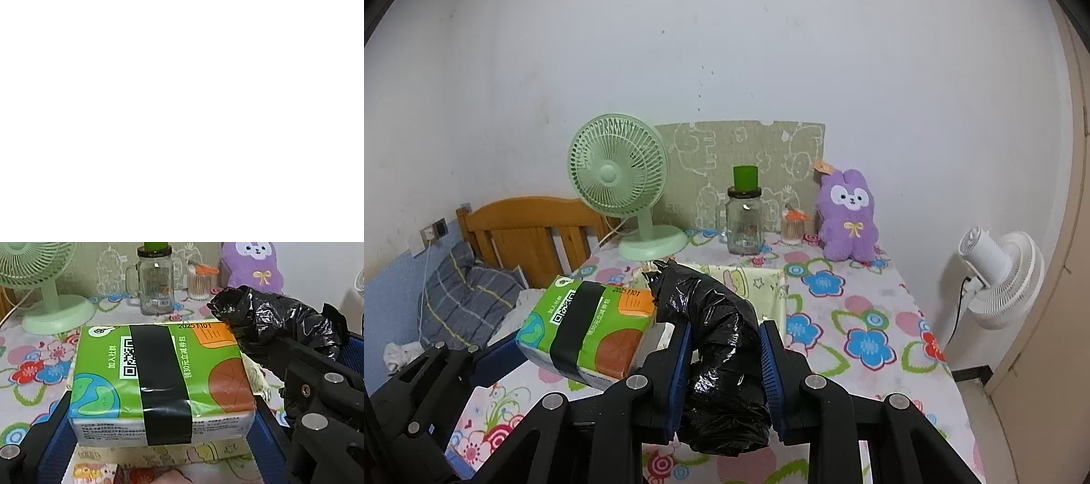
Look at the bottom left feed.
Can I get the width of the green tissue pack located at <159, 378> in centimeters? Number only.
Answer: 6.8
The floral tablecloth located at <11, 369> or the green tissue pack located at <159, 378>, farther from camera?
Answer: floral tablecloth
